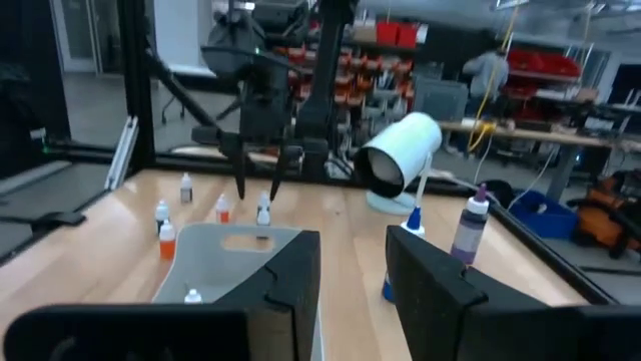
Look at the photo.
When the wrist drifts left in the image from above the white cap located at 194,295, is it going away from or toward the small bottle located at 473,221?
Away from.
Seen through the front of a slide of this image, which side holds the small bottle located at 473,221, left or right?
Right.
